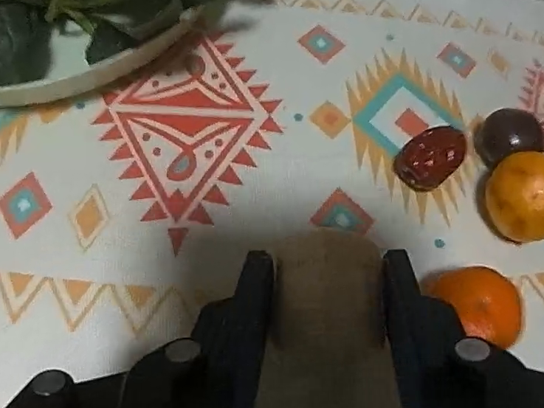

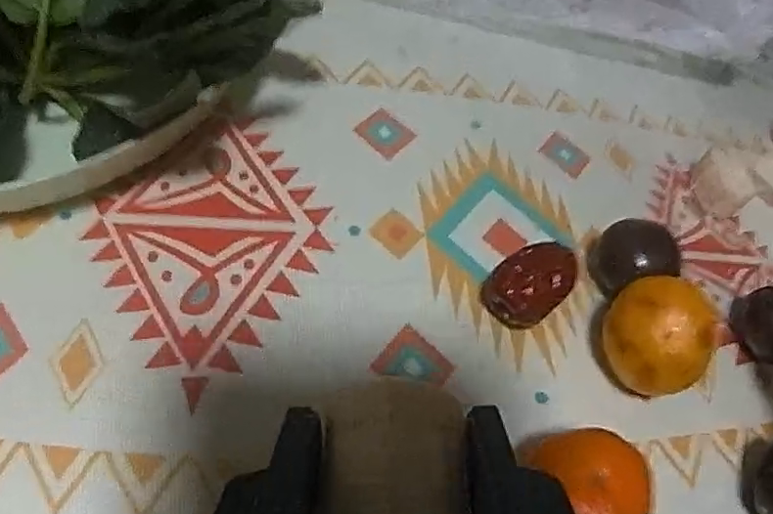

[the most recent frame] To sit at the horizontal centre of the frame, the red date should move left.
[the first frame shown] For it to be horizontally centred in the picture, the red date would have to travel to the left.
